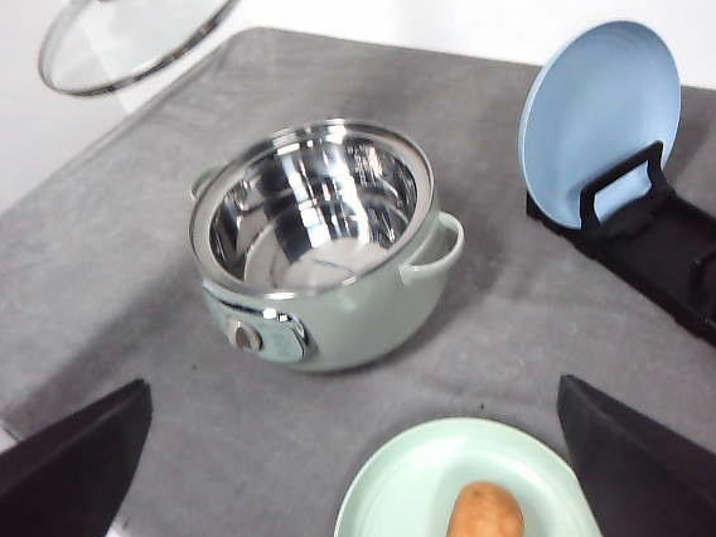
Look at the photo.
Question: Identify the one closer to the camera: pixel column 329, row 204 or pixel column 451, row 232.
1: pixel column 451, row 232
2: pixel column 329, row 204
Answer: 1

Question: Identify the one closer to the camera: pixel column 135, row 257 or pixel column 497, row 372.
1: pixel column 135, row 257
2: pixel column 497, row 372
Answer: 2

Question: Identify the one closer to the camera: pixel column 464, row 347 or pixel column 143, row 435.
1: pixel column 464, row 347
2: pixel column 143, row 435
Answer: 2

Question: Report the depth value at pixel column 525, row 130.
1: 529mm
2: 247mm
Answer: 1

